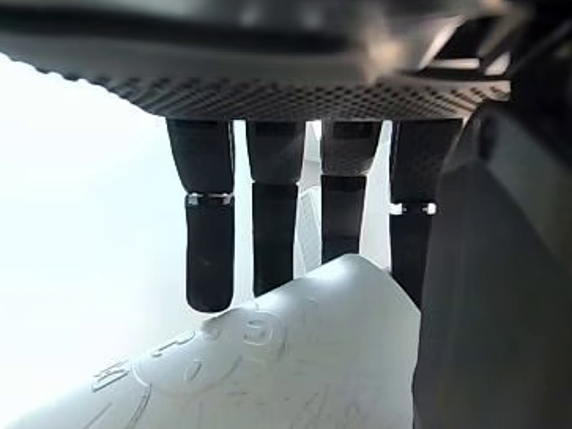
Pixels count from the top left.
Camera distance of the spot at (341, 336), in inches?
4.2 inches
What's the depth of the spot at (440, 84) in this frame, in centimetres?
6.5 centimetres
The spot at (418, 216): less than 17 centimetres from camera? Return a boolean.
true
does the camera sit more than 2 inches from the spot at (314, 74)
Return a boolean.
true
